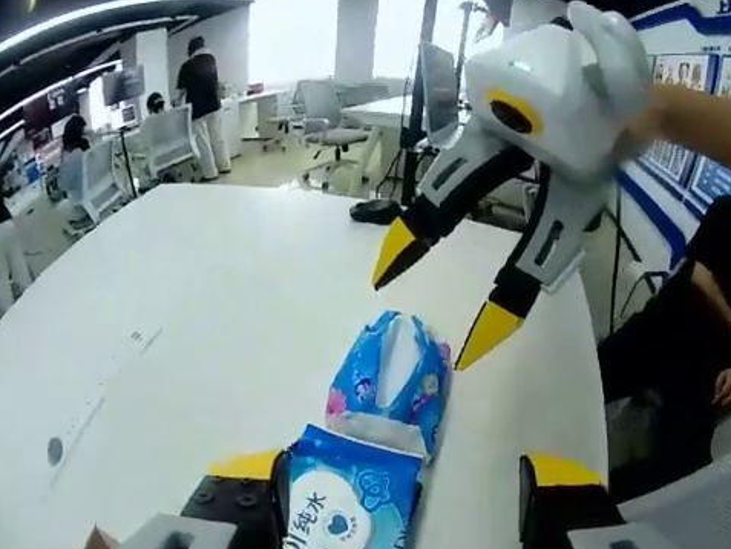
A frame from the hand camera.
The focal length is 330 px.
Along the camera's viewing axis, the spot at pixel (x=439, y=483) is 23.2 centimeters out.
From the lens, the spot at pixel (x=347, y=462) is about 21.6 centimeters away.
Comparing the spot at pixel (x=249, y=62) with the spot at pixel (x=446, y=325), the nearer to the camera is the spot at pixel (x=446, y=325).
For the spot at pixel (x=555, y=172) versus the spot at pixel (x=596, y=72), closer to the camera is the spot at pixel (x=596, y=72).
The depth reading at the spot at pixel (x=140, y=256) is 53.4 centimeters.
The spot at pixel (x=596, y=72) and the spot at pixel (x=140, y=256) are 70.3 centimeters apart.
